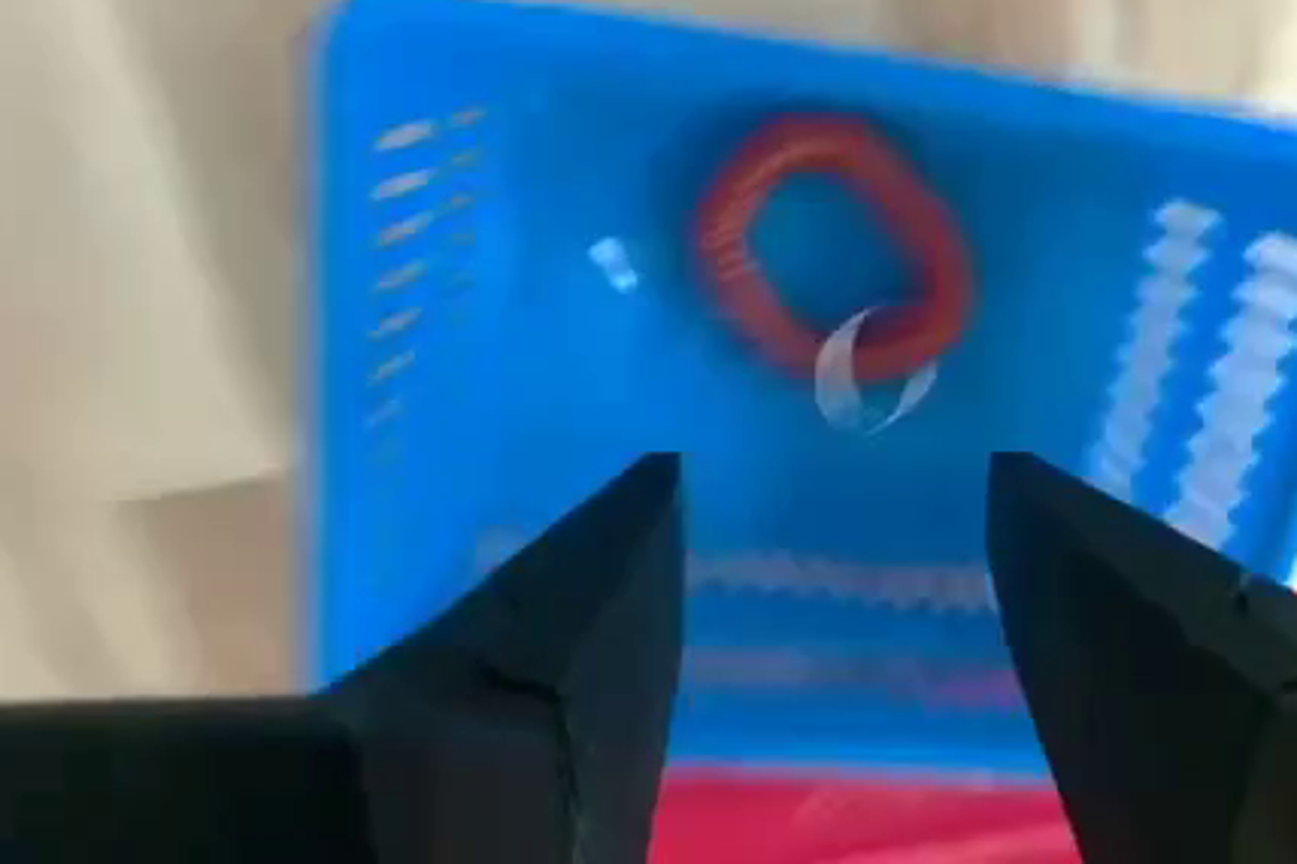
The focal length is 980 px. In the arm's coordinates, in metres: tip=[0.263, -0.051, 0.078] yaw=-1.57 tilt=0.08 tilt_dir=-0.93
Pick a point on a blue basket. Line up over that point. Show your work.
Blue basket: at (1189, 237)
Where the gripper would land: (786, 276)
Error right in the image ~ 0.074 m
Error up in the image ~ 0.010 m
Image right, in the arm's axes = (cos(yaw), sin(yaw)) = (cos(-1.57), sin(-1.57)) = (0.001, -1.000)
Image up, in the arm's axes = (-sin(yaw), cos(yaw)) = (1.000, 0.001)
Move = error right * image right + error up * image up = 0.074 * (0.001, -1.000) + 0.010 * (1.000, 0.001) = (0.010, -0.074) m
Goal = tip + move = (0.263, -0.051) + (0.010, -0.074) = (0.273, -0.125) m
Length of the move = sqrt(0.010**2 + (-0.074)**2) = 0.075 m
Lined up to begin with (within 0.02 m)? 0.075 >= 0.02, so no
